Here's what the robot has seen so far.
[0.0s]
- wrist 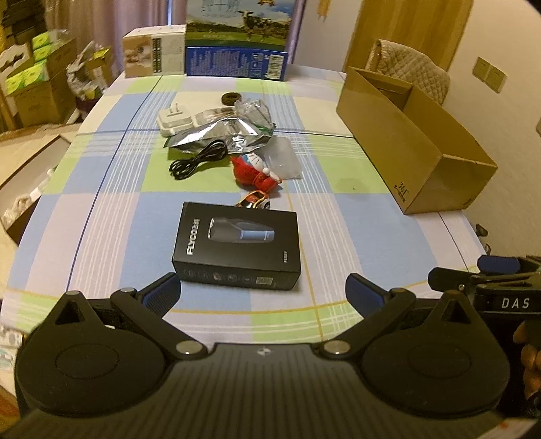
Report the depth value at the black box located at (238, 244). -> 25.1 centimeters
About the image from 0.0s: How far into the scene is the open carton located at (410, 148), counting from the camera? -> 34.3 centimeters
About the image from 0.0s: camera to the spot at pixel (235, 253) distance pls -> 24.4 centimeters
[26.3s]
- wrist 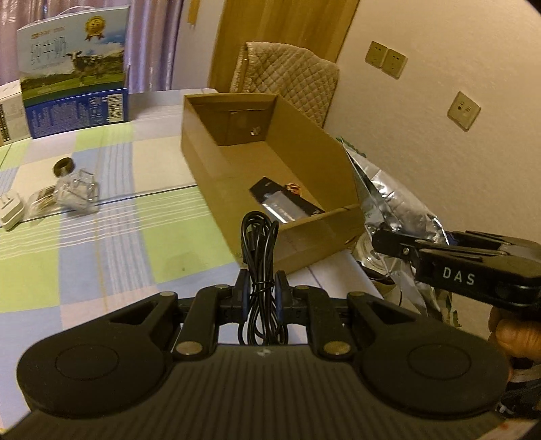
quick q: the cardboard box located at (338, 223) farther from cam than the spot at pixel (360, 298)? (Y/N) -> Y
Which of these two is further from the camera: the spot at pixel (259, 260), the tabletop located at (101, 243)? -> the tabletop located at (101, 243)
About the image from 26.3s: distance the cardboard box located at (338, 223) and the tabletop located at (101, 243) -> 33.7 centimeters
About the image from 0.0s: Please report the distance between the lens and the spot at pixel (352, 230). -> 34.3 centimeters
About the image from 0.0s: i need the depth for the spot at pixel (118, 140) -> 40.7 centimeters
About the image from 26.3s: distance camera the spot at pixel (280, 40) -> 72.1 centimeters
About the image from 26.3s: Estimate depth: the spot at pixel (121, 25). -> 35.2 centimeters
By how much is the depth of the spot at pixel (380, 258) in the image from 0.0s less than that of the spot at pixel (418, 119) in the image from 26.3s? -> 32.6 centimeters
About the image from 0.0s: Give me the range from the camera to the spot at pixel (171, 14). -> 113.9 centimeters
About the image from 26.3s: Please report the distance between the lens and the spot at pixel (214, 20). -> 64.8 centimeters
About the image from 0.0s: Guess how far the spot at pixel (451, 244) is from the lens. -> 35.2 centimeters
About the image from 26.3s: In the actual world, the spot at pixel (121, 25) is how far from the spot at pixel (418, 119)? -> 84.0 centimeters
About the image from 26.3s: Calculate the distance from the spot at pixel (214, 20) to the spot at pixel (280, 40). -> 24.1 centimeters
